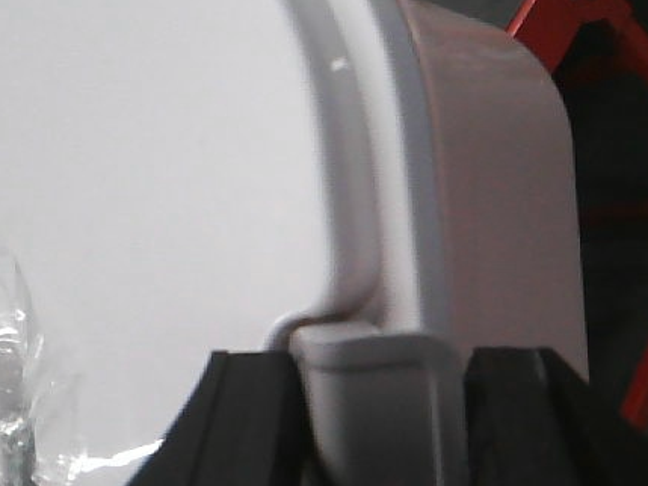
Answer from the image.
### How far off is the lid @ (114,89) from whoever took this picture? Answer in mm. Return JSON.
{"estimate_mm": 147}

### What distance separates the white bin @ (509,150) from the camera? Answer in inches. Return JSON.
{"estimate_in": 7.1}

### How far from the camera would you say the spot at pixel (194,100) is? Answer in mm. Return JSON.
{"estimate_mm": 136}

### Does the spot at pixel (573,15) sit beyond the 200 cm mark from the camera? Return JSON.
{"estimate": false}

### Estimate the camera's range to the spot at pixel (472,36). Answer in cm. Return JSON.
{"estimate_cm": 19.2}

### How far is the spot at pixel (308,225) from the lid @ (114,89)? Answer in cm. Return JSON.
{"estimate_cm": 5.6}

